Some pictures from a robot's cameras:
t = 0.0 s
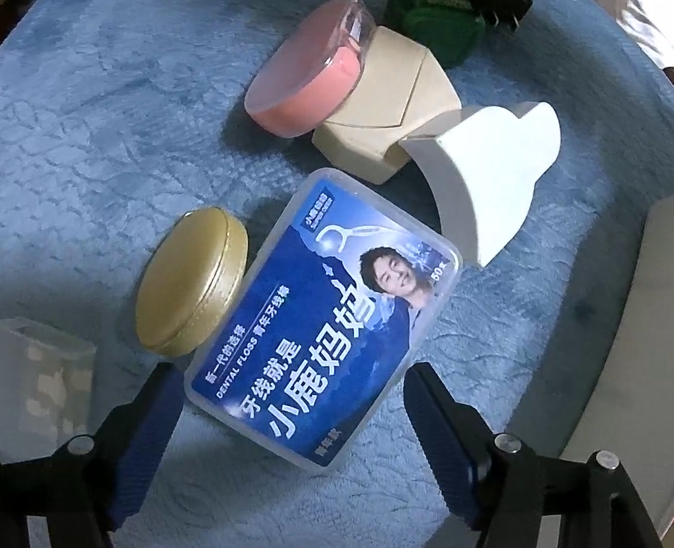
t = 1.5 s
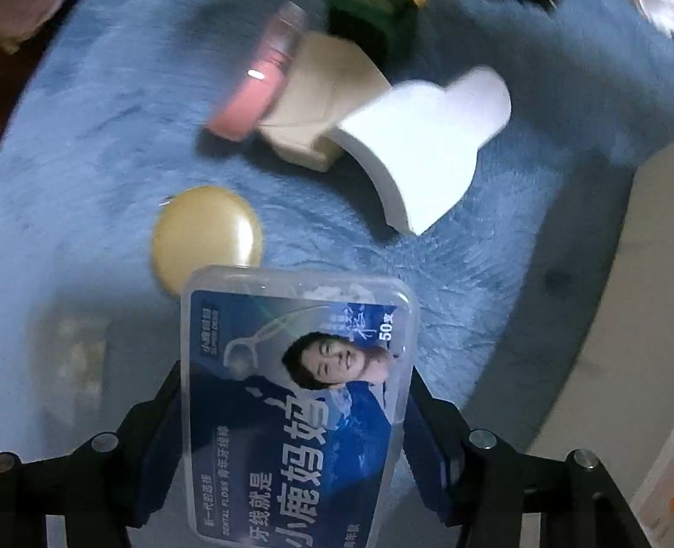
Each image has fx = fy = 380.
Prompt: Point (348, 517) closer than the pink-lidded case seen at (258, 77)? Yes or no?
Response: yes

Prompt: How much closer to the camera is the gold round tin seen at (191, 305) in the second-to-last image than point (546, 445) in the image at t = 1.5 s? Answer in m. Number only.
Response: 0.041

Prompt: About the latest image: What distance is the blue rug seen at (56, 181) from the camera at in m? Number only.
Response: 0.162

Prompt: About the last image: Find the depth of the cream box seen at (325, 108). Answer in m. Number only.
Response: 0.129

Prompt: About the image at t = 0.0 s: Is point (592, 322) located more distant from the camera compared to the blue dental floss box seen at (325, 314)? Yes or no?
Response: yes

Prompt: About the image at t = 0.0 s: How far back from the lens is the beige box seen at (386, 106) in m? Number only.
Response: 0.120

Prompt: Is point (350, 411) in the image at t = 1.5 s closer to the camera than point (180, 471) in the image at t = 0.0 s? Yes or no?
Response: yes

